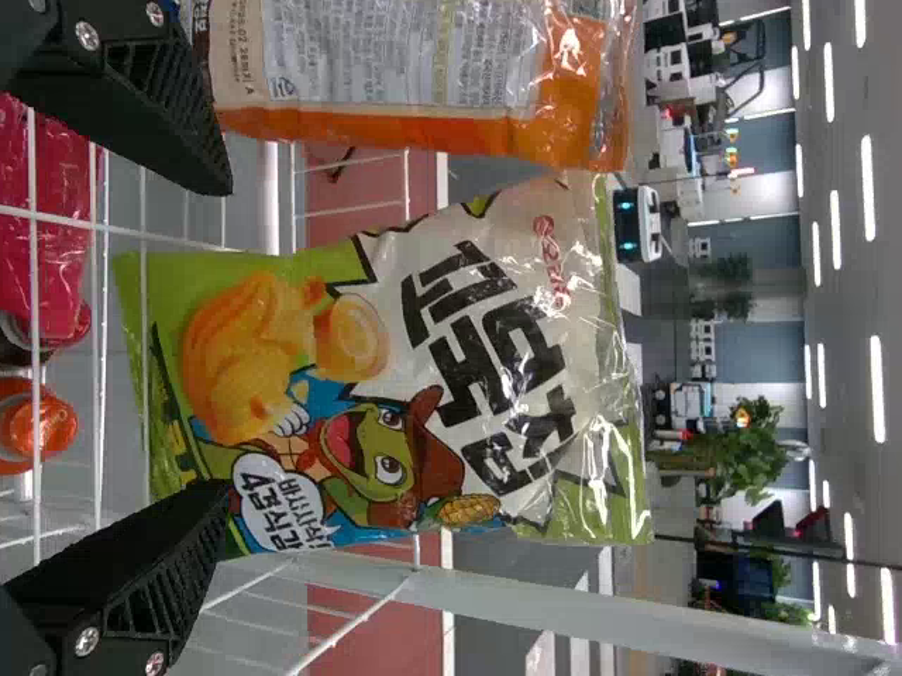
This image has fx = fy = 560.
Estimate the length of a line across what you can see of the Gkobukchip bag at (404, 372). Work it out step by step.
Actual size ≈ 22.3 cm
Edges: (145, 393), (626, 355)
Apparent size = √((626 − 145)² + (393 − 355)²) = 482 px
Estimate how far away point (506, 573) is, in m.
3.08
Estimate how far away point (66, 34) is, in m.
0.09
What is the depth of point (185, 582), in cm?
12.0
